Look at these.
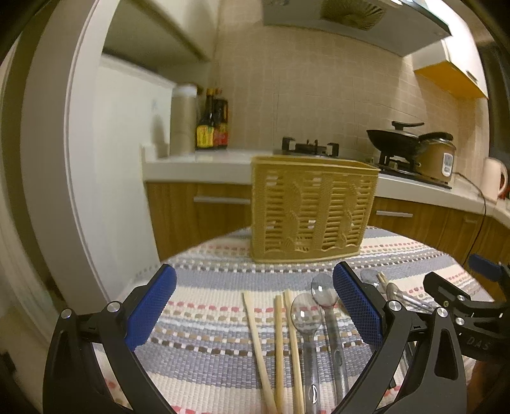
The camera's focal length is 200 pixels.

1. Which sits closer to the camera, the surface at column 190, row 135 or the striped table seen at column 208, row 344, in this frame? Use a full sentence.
Between the surface at column 190, row 135 and the striped table seen at column 208, row 344, the one closer to the camera is the striped table seen at column 208, row 344.
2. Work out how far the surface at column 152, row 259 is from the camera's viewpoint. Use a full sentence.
The camera sees the surface at column 152, row 259 at a depth of 53.4 centimeters.
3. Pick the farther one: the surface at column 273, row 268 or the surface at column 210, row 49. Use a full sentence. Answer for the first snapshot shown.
Of the surface at column 273, row 268 and the surface at column 210, row 49, the one with the larger depth is the surface at column 210, row 49.
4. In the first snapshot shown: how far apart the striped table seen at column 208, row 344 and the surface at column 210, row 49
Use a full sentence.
Going straight from the striped table seen at column 208, row 344 to the surface at column 210, row 49 covers 114.8 centimeters.
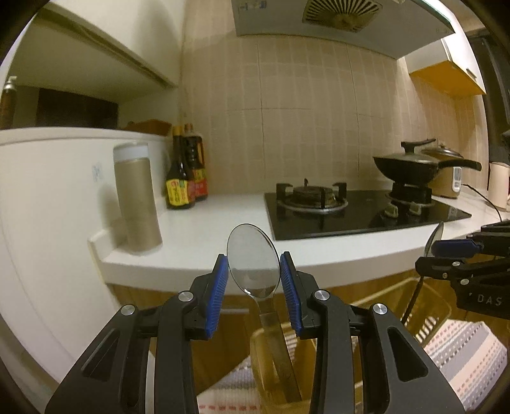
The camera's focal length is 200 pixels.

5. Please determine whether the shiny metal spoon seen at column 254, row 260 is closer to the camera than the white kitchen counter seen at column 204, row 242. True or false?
true
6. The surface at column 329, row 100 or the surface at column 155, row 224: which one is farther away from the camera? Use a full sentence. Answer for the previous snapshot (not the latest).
Out of the surface at column 329, row 100 and the surface at column 155, row 224, the one further from the camera is the surface at column 329, row 100.
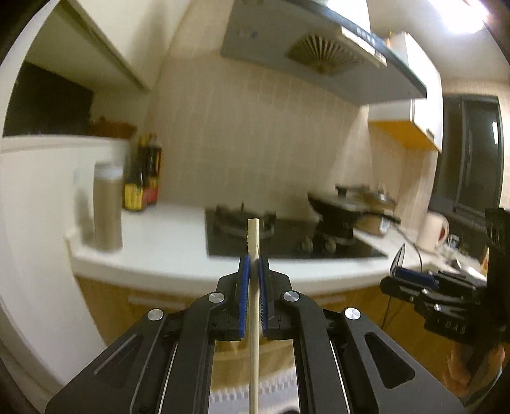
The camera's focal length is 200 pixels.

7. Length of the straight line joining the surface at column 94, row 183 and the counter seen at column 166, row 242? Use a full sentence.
The surface at column 94, row 183 and the counter seen at column 166, row 242 are 24.8 centimeters apart.
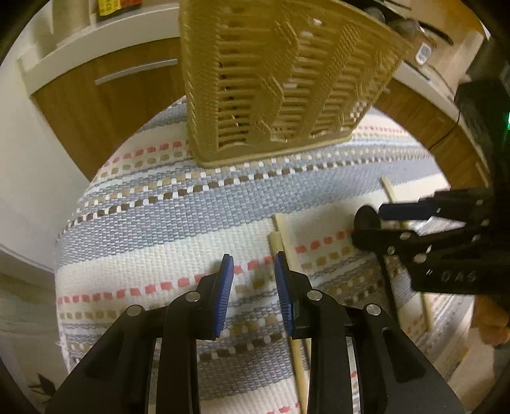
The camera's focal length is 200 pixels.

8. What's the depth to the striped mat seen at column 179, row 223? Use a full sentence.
The camera is separated from the striped mat seen at column 179, row 223 by 14.0 centimeters.
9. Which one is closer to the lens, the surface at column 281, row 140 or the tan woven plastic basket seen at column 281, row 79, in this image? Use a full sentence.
Of the tan woven plastic basket seen at column 281, row 79 and the surface at column 281, row 140, the one nearer the lens is the tan woven plastic basket seen at column 281, row 79.
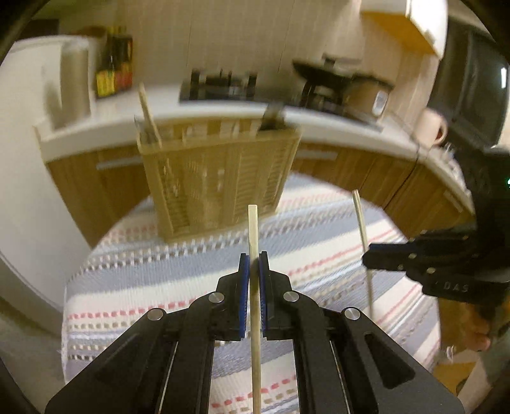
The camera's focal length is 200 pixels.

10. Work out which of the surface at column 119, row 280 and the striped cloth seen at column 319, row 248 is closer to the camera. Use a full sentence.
Looking at the surface at column 119, row 280 and the striped cloth seen at column 319, row 248, the camera sits closer to the surface at column 119, row 280.
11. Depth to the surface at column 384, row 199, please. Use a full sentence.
The z-distance from the camera to the surface at column 384, row 199 is 80.3 centimeters.
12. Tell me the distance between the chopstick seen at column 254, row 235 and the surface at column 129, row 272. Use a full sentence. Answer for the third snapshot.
In the real scene, the chopstick seen at column 254, row 235 and the surface at column 129, row 272 are separated by 34.5 centimeters, point to point.
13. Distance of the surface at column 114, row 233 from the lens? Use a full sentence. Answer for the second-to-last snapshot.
Measured from the camera, the surface at column 114, row 233 is 12.7 centimeters away.
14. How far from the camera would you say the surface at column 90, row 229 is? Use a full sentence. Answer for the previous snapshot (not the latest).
The surface at column 90, row 229 is at a depth of 12.3 centimeters.
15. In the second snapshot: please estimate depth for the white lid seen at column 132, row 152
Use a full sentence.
The white lid seen at column 132, row 152 is at a depth of 27.0 centimeters.
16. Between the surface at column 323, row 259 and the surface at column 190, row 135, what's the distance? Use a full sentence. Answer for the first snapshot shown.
The distance from the surface at column 323, row 259 to the surface at column 190, row 135 is 43.1 centimeters.
